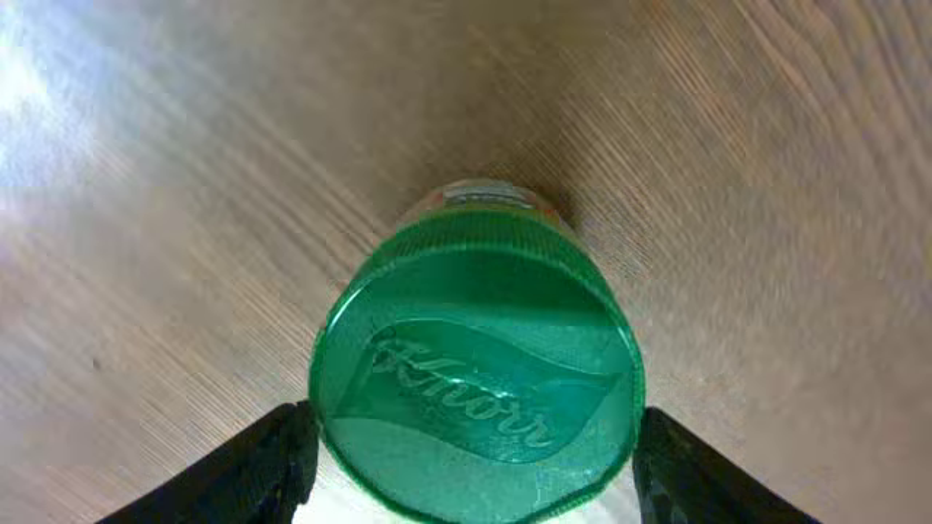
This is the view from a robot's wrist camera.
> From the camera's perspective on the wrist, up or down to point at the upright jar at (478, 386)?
up
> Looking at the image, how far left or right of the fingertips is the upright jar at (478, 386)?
0.003 meters right
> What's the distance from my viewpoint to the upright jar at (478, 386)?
0.090 meters
